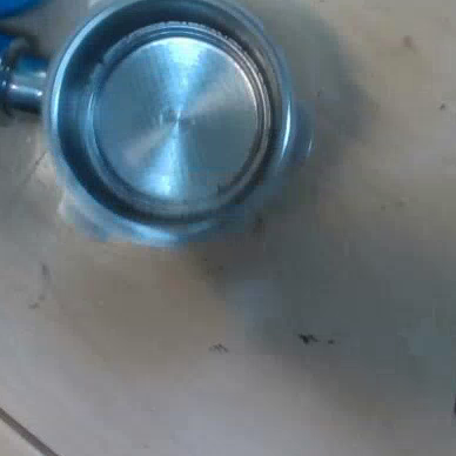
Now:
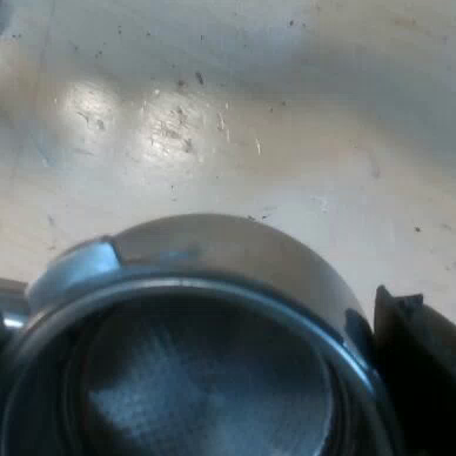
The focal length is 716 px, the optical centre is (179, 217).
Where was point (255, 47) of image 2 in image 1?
[386, 127]
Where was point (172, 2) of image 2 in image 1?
[295, 42]
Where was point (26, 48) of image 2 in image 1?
hidden
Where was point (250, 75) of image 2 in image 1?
[369, 160]
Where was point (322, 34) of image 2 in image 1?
out of view
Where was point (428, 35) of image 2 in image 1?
out of view
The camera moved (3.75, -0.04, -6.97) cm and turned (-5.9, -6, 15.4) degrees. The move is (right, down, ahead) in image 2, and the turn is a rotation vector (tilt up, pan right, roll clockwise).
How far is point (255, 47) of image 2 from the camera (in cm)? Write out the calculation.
Match in image 1: (386, 127)
Lens distortion: small
Corrected for the turn = (386, 127) rotated by (5.9, 6, -15.4) degrees = (431, -19)
Disparity in x = 431 - 255 = 176 px
Pixels from centre = 431 - 179 = 252 px
Depth = (focal length * move right - pixels from centre * move ahead) / disparity = (716 * 3.75 - 252 * (-6.97)) / 176 = (2685 - (-1756.44)) / 176 = 4441.44 / 176 = 25.2 cm
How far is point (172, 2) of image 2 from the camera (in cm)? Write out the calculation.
Match in image 1: (295, 42)
Lens distortion: small
Corrected for the turn = (295, 42) rotated by (5.9, 6, -15.4) degrees = (314, -79)
Disparity in x = 314 - 172 = 142 px
Pixels from centre = 314 - 179 = 135 px
Depth = (focal length * move right - pixels from centre * move ahead) / disparity = (716 * 3.75 - 135 * (-6.97)) / 142 = (2685 - (-940.95)) / 142 = 3625.95 / 142 = 25.5 cm
